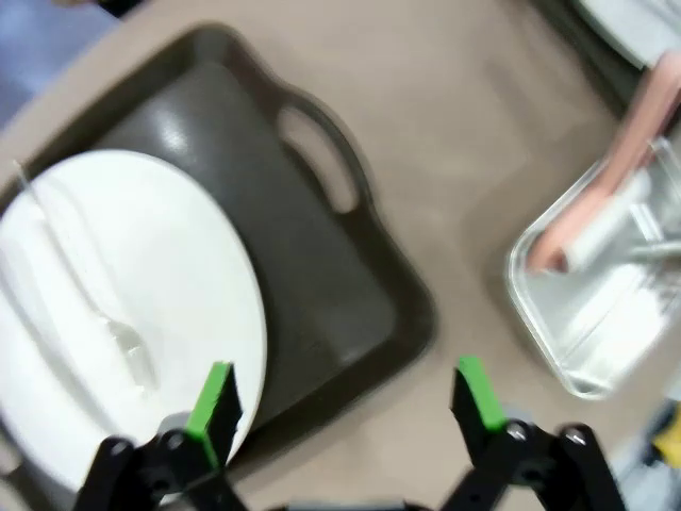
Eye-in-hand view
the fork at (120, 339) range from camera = 24.6 cm.
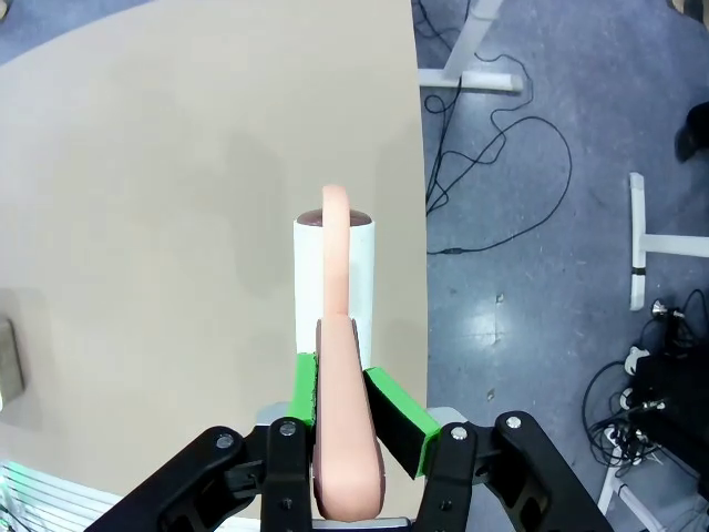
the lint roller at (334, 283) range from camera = 16.8 cm.
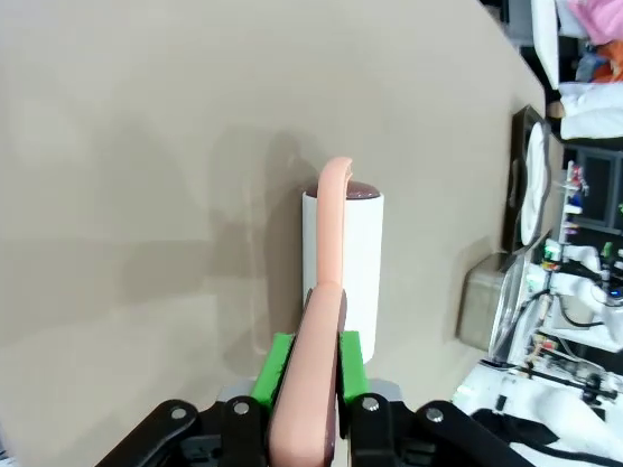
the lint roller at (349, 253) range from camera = 20.4 cm.
